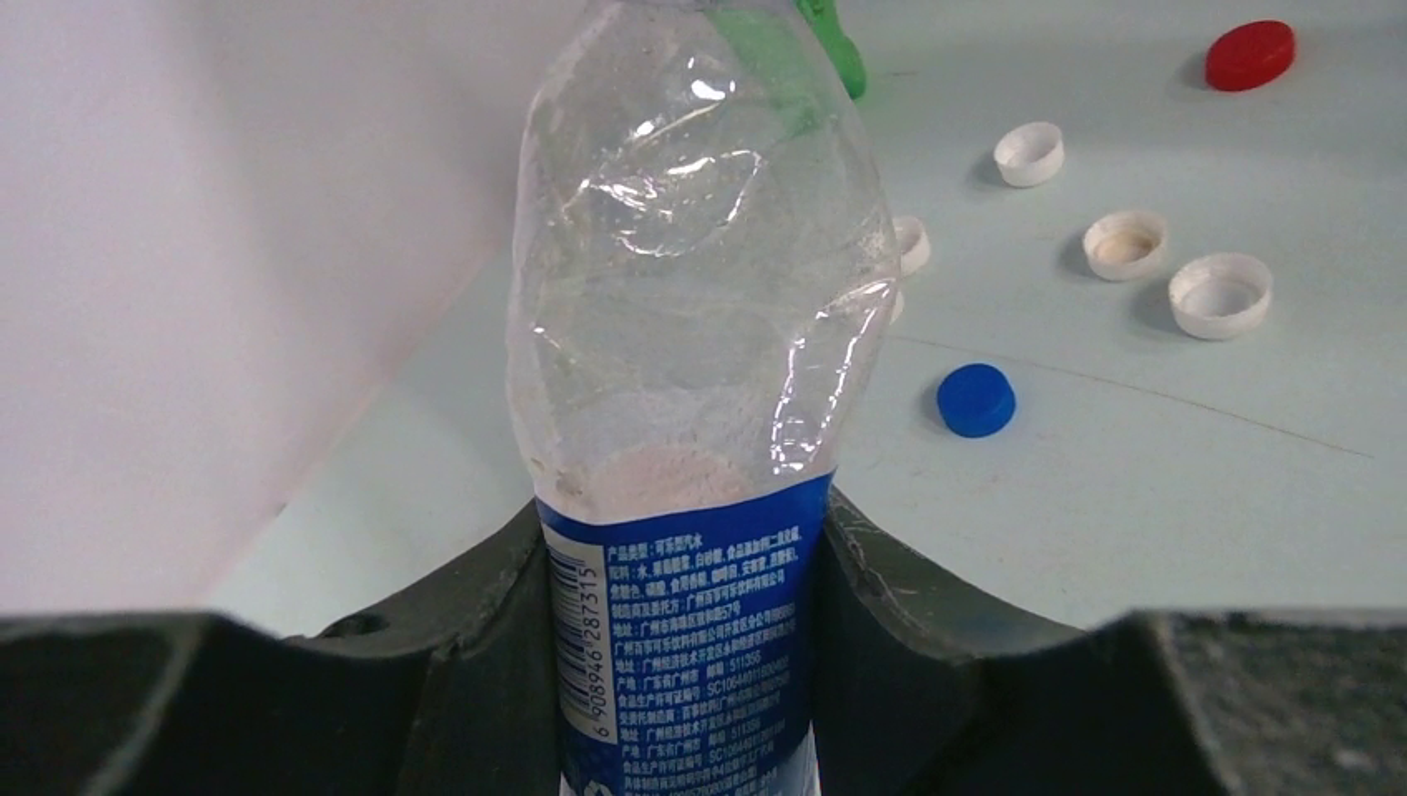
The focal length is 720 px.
Ignoring the half of the frame that the white bottle cap at [1218, 289] is missing from, which half remains to look at, right or left?
Options: left | right
Answer: right
If the arm must stay on the far side of the blue cap at [974, 390] from the white bottle cap at [1218, 289], which side of the blue cap at [974, 390] should it be on, right or left?
Options: left | right
Answer: left
Dragging the blue cap at [974, 390] to the left in the image: away from the centre or toward the centre?
Options: away from the centre | toward the centre
Answer: toward the centre
